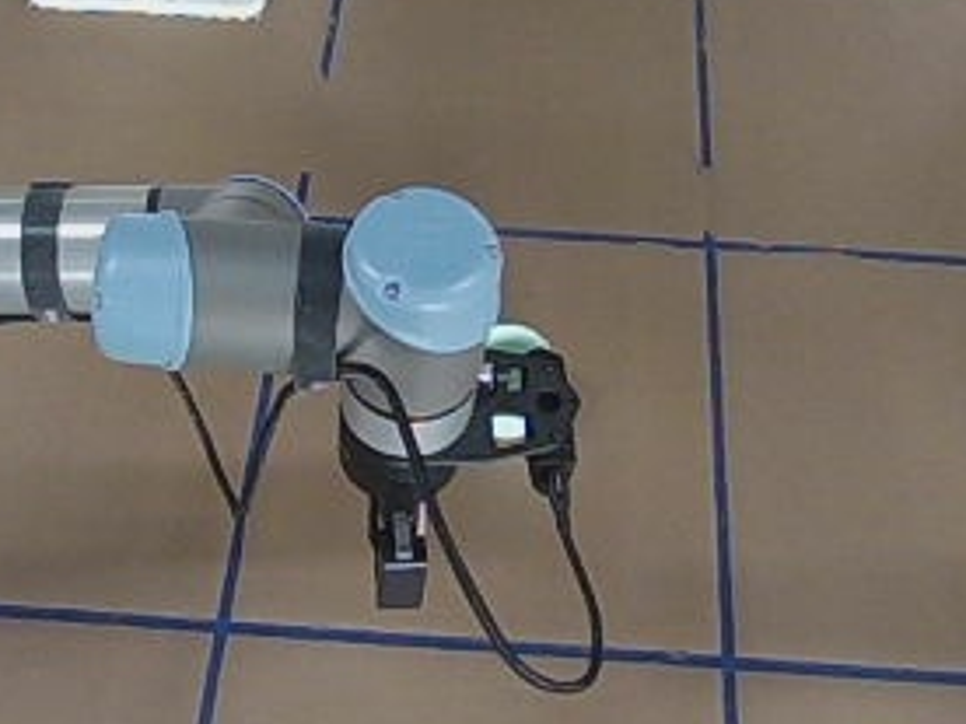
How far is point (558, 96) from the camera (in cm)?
134.8
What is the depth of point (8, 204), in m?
0.732
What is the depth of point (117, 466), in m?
1.103
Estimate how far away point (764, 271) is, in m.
1.222
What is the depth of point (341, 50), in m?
1.387
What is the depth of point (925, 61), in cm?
137.8
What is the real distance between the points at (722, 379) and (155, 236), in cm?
66.6
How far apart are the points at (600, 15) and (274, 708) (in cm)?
80.2
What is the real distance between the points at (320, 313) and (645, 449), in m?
0.569
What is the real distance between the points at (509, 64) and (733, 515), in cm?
54.6
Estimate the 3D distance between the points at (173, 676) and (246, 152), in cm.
52.9
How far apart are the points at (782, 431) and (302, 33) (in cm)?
66.0
